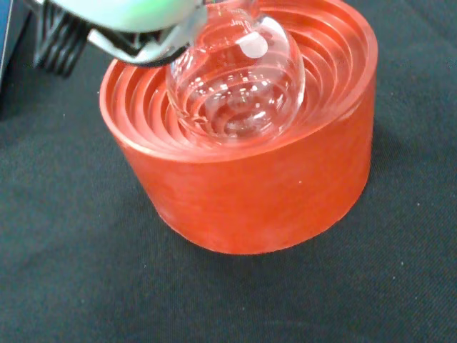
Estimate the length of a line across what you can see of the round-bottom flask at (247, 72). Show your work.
Actual size ≈ 4.8 cm
Opposite edges: (166, 72), (304, 72)
Apparent size = 304 − 166 = 138 px
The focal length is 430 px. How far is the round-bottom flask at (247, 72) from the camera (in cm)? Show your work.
Distance = focal length × actual size / apparent size = 430 × 4.8 / 138 = 15.0 cm
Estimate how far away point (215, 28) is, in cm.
14.1
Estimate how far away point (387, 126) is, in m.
0.183
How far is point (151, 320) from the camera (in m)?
0.146
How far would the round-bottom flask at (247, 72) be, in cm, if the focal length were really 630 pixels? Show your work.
Distance = focal length × actual size / apparent size = 630 × 4.8 / 138 = 21.9 cm
